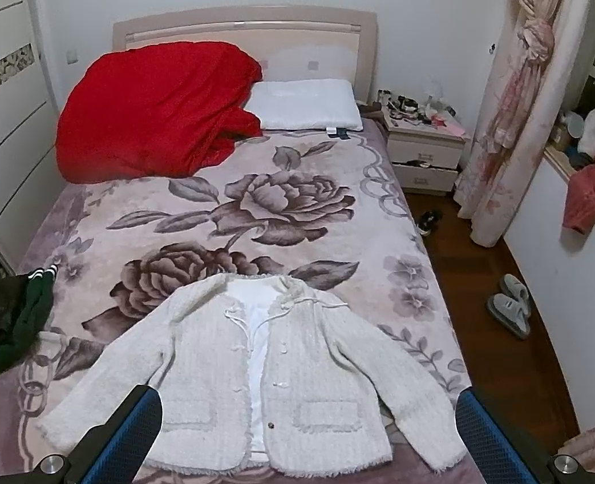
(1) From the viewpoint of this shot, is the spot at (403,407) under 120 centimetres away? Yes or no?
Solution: yes
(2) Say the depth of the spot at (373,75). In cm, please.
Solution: 164
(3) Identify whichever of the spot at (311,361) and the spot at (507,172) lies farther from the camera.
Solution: spot at (507,172)
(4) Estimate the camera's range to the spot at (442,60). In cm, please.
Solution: 158
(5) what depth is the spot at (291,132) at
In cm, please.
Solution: 141
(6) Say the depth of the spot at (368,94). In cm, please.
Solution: 168
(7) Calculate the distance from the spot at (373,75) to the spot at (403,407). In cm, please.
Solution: 159
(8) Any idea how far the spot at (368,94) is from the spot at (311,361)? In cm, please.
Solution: 146
